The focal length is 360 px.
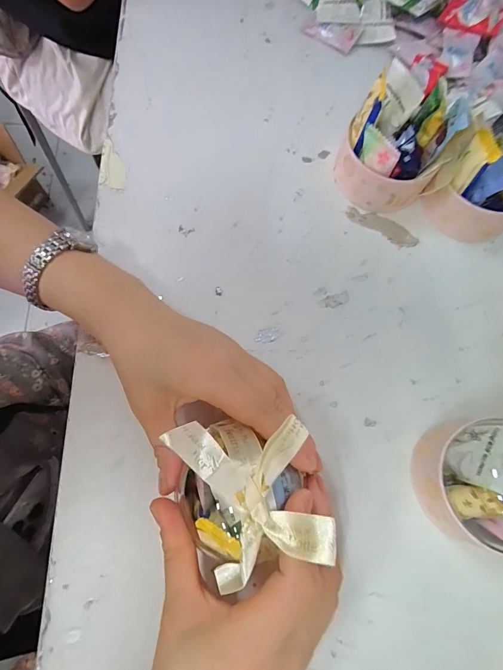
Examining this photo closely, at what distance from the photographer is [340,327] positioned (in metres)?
0.297

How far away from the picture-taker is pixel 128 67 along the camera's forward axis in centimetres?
37.2

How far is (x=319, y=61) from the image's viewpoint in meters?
0.381

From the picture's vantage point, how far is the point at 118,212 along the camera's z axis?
320mm

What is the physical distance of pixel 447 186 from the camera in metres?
0.295

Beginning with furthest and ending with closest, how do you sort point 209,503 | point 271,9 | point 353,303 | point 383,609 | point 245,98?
1. point 271,9
2. point 245,98
3. point 353,303
4. point 383,609
5. point 209,503

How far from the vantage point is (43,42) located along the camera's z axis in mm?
547

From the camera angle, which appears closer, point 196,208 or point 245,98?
point 196,208

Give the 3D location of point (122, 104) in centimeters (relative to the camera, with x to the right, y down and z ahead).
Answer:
(-12.9, -23.0, 35.8)

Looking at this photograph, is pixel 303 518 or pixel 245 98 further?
pixel 245 98

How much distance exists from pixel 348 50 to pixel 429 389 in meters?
0.363

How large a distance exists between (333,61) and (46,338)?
47.0 centimetres

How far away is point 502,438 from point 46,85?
0.792 metres

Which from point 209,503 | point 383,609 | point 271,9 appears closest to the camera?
point 209,503

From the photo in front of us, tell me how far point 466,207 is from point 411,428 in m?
0.186

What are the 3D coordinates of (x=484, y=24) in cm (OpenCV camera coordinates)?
(23.6, -31.4, 36.3)

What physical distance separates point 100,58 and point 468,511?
74.9cm

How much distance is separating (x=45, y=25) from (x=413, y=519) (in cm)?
75.4

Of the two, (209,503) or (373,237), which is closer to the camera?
(209,503)

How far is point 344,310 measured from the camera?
0.991 ft

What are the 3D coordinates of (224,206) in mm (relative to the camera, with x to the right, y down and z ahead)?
(-25, -116, 326)

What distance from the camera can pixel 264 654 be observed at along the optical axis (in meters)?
0.156

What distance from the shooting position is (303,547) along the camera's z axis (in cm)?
16.8
